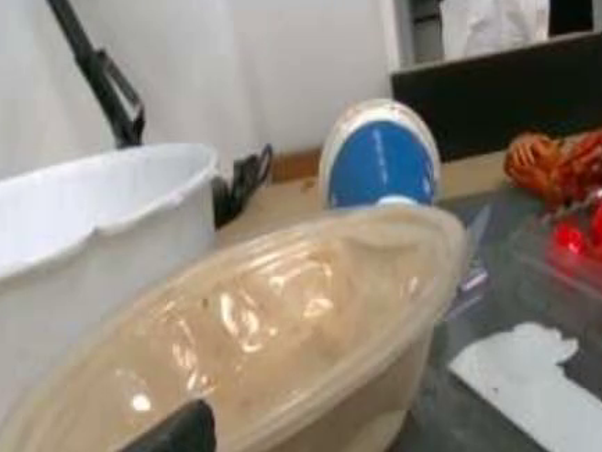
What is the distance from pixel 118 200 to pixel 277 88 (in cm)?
33.0

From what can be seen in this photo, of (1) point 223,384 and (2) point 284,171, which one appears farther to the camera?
(2) point 284,171

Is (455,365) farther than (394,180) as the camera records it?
No

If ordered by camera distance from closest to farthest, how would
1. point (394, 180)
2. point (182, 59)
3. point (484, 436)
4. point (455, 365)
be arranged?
point (484, 436), point (455, 365), point (394, 180), point (182, 59)

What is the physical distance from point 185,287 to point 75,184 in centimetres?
22.6

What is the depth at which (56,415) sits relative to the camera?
0.868 feet

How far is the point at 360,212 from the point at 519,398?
111 mm

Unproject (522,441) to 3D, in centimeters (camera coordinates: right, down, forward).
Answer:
(9.4, 6.9, 27.5)

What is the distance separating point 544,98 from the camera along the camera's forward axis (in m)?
0.701

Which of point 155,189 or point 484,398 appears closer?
point 484,398

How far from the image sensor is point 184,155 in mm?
480

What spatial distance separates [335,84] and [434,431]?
21.00 inches

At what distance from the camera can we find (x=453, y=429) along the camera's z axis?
0.960 feet

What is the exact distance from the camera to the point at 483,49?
74.6cm

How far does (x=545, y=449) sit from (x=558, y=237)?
15.9 cm

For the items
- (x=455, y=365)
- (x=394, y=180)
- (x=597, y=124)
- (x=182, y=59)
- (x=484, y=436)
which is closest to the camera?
(x=484, y=436)

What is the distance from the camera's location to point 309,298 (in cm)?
34.8

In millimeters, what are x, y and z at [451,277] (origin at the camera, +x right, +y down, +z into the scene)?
(58, 15, 257)

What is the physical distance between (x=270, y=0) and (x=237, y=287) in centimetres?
49.5

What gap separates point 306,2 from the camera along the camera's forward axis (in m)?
0.782

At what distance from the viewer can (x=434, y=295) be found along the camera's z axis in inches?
9.77

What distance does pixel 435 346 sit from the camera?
365 millimetres

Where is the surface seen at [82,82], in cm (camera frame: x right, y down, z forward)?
(-25.2, -12.4, 88.8)
